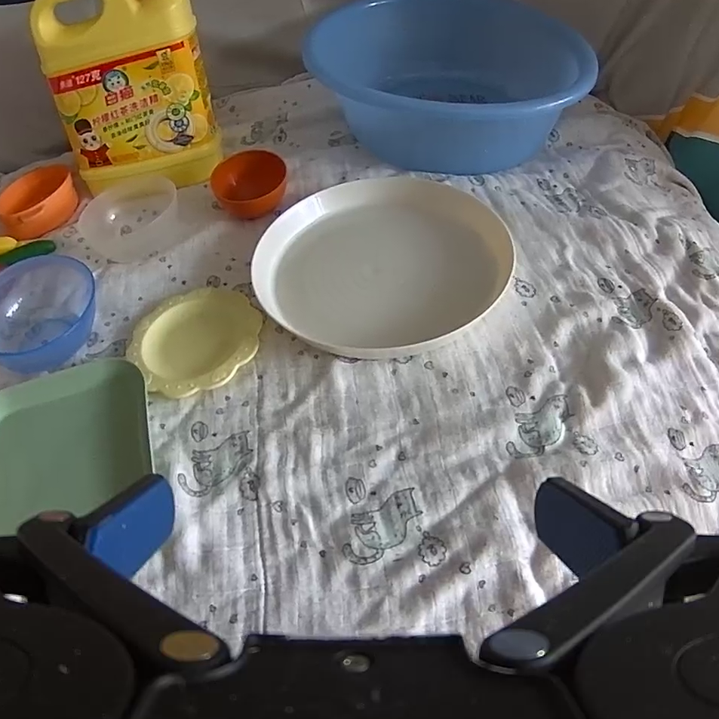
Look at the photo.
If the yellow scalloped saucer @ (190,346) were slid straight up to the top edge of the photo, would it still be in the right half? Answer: no
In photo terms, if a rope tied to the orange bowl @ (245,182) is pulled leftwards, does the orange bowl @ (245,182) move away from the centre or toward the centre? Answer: away from the centre
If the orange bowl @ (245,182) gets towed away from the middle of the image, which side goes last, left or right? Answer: right
